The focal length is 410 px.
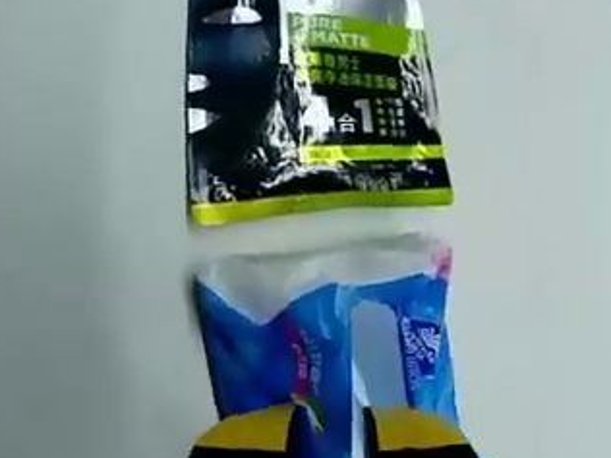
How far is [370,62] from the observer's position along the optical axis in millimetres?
183

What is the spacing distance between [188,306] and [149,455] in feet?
0.244

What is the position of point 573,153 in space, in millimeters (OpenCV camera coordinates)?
(176, -50, 224)

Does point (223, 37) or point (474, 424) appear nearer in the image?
point (223, 37)

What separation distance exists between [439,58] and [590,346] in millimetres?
219

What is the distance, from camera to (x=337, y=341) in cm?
11.8

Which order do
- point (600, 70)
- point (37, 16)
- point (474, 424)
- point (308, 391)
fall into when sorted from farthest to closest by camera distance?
point (600, 70), point (474, 424), point (37, 16), point (308, 391)

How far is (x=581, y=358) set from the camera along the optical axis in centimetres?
22.4

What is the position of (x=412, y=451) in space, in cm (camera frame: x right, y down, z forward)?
(2.3, 5.0, 8.0)

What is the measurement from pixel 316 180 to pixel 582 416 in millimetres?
259

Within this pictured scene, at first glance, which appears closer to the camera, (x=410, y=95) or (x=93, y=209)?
(x=93, y=209)

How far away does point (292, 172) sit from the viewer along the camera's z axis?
6.76 inches

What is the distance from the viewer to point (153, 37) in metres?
0.161

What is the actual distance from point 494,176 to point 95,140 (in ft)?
0.650

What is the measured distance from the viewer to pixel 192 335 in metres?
0.163

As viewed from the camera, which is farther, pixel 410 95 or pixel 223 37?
pixel 410 95

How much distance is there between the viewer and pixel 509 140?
8.20 inches

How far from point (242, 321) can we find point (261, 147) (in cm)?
7.3

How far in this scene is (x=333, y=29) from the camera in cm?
17.8

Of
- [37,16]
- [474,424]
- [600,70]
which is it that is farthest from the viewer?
[600,70]

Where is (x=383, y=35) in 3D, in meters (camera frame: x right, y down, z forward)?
(0.038, -0.097, 0.186)

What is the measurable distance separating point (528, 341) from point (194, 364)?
0.185 metres

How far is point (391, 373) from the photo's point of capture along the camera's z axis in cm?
12.2
